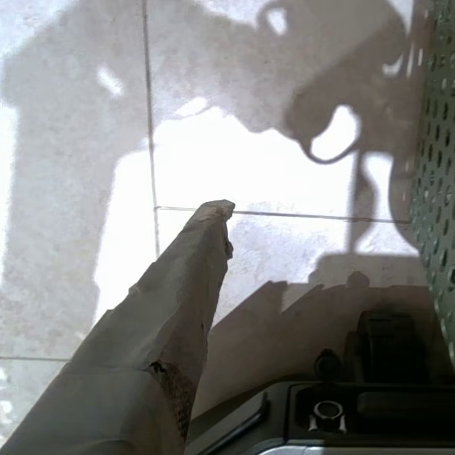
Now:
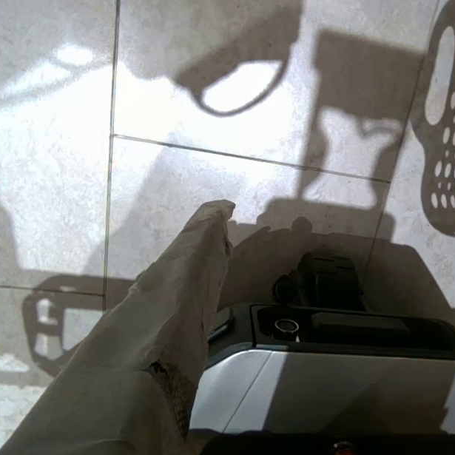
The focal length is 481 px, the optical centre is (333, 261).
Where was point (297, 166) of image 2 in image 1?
[346, 218]
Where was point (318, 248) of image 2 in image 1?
[377, 304]
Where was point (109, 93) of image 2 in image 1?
[149, 167]
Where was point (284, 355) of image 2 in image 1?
[320, 452]
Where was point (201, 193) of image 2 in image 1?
[248, 255]
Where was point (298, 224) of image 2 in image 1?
[354, 279]
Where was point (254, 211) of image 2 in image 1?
[305, 270]
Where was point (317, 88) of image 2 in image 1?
[359, 133]
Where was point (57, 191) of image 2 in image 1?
[111, 267]
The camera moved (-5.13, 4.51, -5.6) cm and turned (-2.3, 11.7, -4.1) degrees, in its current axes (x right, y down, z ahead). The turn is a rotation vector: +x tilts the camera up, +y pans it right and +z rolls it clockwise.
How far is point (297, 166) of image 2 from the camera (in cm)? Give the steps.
Match in image 1: (346, 218)
Lens distortion: small
With the camera's turn undone = (346, 218) rotated by (2.3, -11.7, 4.1) degrees = (251, 195)
Disparity in x = 251 - 297 = -46 px
Pixels from centre = 251 - 333 = -82 px
Depth = (focal length · move right - pixels from centre · move ahead) / disparity = (481 · (-5.13) - (-82) · (-5.6)) / (-46) = (-2467.53 - 459.2) / (-46) = -2926.73 / (-46) = 63.6 cm
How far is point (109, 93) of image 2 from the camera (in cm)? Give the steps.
Match in image 1: (149, 167)
Lens distortion: small
With the camera's turn undone = (149, 167) rotated by (2.3, -11.7, 4.1) degrees = (32, 117)
Disparity in x = 32 - 109 = -77 px
Pixels from centre = 32 - 333 = -301 px
Depth = (focal length · move right - pixels from centre · move ahead) / disparity = (481 · (-5.13) - (-301) · (-5.6)) / (-77) = (-2467.53 - 1685.6) / (-77) = -4153.13 / (-77) = 53.9 cm
